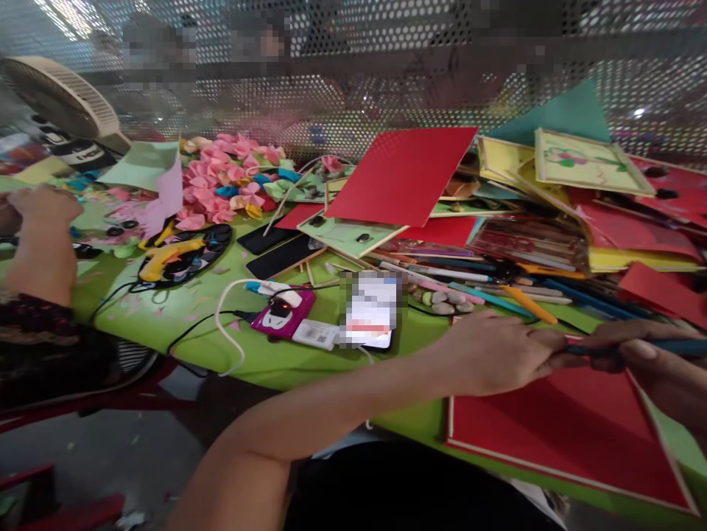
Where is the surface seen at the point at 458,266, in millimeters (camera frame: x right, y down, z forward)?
(169, 3, 375)

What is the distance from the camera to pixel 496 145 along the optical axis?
38.3cm

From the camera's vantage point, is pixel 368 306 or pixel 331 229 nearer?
pixel 368 306

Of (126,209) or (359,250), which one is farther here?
(126,209)

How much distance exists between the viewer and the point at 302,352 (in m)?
0.316

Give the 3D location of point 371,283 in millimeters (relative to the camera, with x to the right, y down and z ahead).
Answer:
(30, 38, 374)

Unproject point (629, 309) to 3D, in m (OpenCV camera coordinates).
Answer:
(0.378, 0.079, 0.318)

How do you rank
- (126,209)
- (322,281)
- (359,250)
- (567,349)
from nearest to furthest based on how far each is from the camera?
1. (567,349)
2. (359,250)
3. (322,281)
4. (126,209)

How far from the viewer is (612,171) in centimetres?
33.5

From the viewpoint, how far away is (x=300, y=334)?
0.312 metres

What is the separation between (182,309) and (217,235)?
223 mm

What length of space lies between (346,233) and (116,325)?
42.4 cm

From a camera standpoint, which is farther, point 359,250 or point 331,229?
point 331,229

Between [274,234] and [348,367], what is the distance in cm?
36.3

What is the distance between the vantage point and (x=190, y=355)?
0.338 metres

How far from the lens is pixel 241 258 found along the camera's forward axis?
1.497 feet

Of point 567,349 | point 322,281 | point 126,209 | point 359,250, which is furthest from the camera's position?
point 126,209

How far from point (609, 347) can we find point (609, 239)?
210 mm

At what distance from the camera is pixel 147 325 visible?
37.2cm

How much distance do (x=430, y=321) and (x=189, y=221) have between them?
571mm

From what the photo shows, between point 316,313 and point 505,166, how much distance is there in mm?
412

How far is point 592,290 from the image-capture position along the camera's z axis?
337 millimetres

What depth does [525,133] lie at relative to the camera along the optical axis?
1.385 ft
